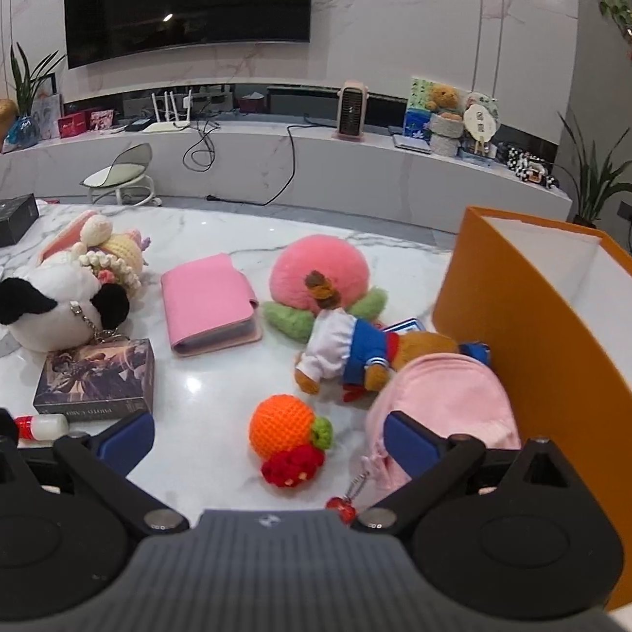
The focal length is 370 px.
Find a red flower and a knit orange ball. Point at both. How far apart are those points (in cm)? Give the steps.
Red flower: at (289, 468), depth ≈ 19.0 cm
Knit orange ball: at (281, 422), depth ≈ 20.0 cm
Offset in the image plane ≈ 2.5 cm
Depth offset = 20.0 − 19.0 = 1.0 cm
Distance = √(offset in the image plane² + depth offset²) = √(2.5² + 1.0²) = 2.7 cm
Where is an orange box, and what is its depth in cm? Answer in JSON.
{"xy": [570, 317], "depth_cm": 15.1}
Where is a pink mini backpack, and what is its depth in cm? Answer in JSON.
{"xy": [451, 394], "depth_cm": 17.3}
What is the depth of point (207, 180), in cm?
144.7
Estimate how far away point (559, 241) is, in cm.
27.0
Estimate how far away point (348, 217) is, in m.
1.390
